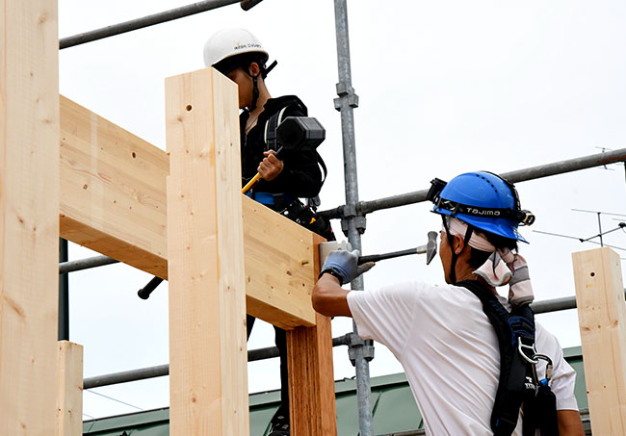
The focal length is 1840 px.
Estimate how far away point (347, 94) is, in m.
10.184
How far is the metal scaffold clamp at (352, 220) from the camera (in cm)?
968.7
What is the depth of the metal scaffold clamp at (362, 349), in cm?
931.3
